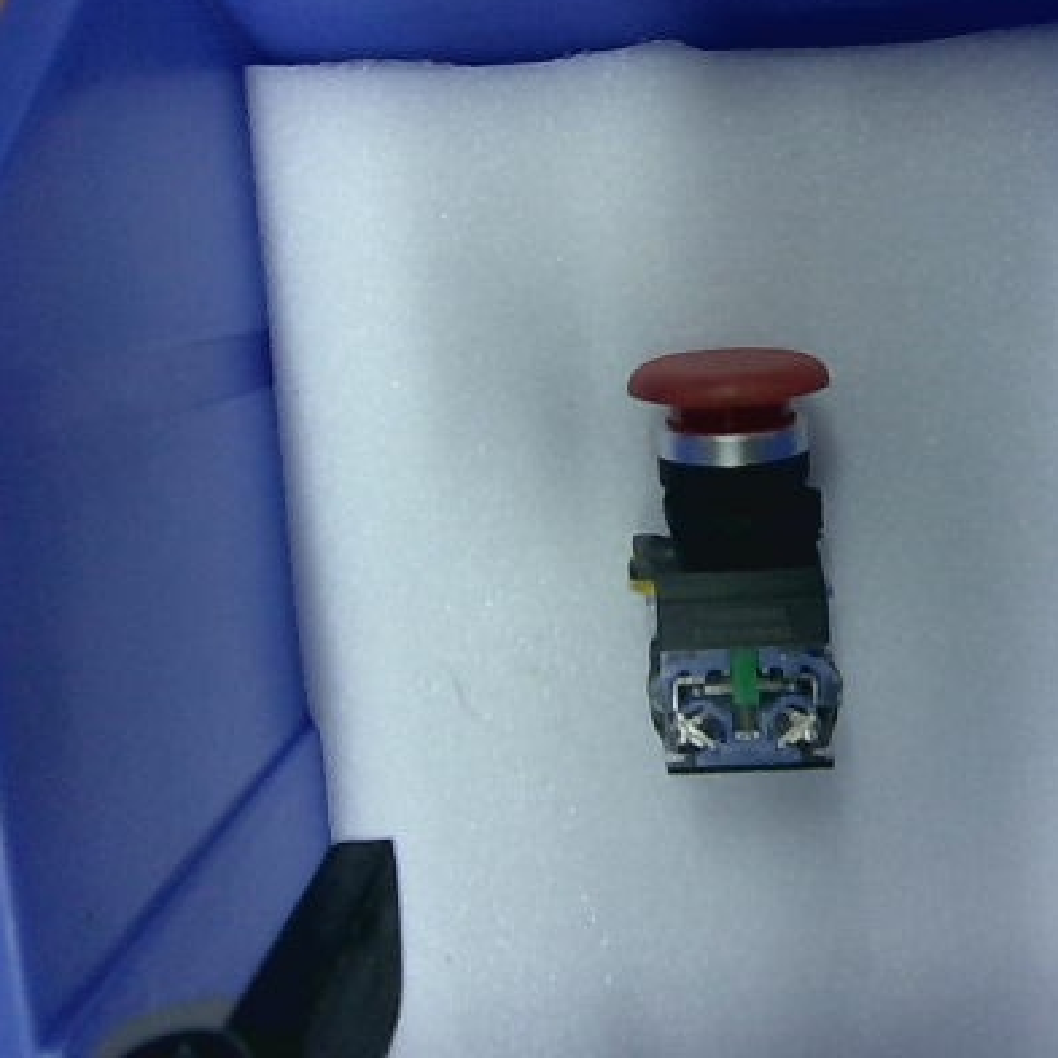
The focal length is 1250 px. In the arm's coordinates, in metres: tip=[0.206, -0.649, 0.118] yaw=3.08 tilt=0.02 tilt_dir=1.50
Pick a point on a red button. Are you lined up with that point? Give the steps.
Red button: pixel (738, 547)
Spot straight below the gripper: (759, 669)
Gap right in the image ≈ -0.003 m
Gap up in the image ≈ 0.023 m
Image right, in the arm's axes = (cos(yaw), sin(yaw)) = (cos(3.08), sin(3.08)) = (-0.998, 0.062)
Image up, in the arm's axes = (-sin(yaw), cos(yaw)) = (-0.062, -0.998)
Move = gap right × image right + gap up × image up = -0.003 × (-0.998, 0.062) + 0.023 × (-0.062, -0.998) = (0.002, -0.023) m
Goal = tip + move = (0.206, -0.649) + (0.002, -0.023) = (0.208, -0.672) m
Length of the move = √(0.002² + (-0.023)²) = 0.023 m
Lined up (within 0.02 m)? 0.023 ≥ 0.02, so no
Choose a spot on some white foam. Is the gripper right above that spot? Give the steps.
White foam: pixel (442, 356)
Spot straight below the gripper: (759, 669)
Gap right in the image ≈ -0.064 m
Gap up in the image ≈ 0.058 m
Image right, in the arm's axes = (cos(yaw), sin(yaw)) = (cos(3.08), sin(3.08)) = (-0.998, 0.062)
Image up, in the arm's axes = (-sin(yaw), cos(yaw)) = (-0.062, -0.998)
Move = gap right × image right + gap up × image up = -0.064 × (-0.998, 0.062) + 0.058 × (-0.062, -0.998) = (0.060, -0.062) m
Goal = tip + move = (0.206, -0.649) + (0.060, -0.062) = (0.266, -0.711) m
Length of the move = √(0.060² + (-0.062)²) = 0.086 m
Lined up (within 0.02 m)? 0.086 ≥ 0.02, so no
